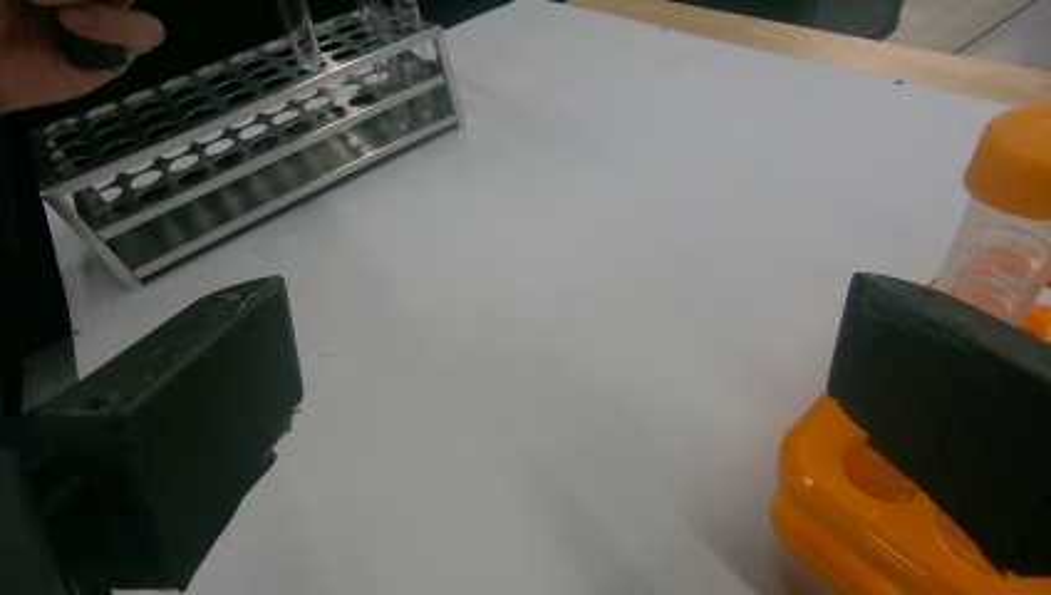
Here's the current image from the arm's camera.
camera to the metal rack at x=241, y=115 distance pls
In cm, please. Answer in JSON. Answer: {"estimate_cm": 30.8}
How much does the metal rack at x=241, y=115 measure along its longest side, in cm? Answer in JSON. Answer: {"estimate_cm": 24.1}
